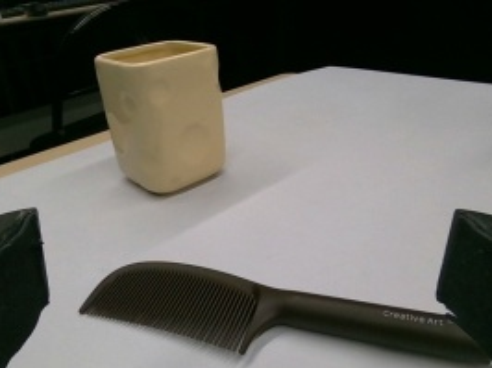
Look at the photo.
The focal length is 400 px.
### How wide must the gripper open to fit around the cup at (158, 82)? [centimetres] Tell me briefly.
Width-wise, the cup at (158, 82) comes in at 9.9 cm.

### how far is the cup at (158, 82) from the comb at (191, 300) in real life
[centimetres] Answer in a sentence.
In the real scene, the comb at (191, 300) and the cup at (158, 82) are separated by 16.4 cm, point to point.

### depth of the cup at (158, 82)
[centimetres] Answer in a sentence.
The camera sees the cup at (158, 82) at a depth of 29.3 cm.

